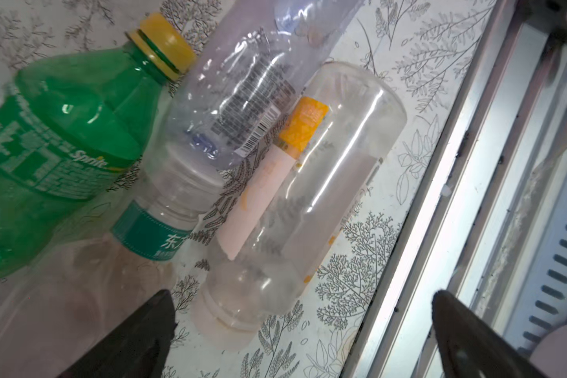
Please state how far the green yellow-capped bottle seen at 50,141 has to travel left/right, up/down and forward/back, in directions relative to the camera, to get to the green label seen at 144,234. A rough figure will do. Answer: 3 cm to the right / 4 cm down / 1 cm forward
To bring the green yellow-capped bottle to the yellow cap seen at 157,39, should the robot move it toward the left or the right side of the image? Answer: Right
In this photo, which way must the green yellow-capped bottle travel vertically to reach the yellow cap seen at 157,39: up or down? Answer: Up
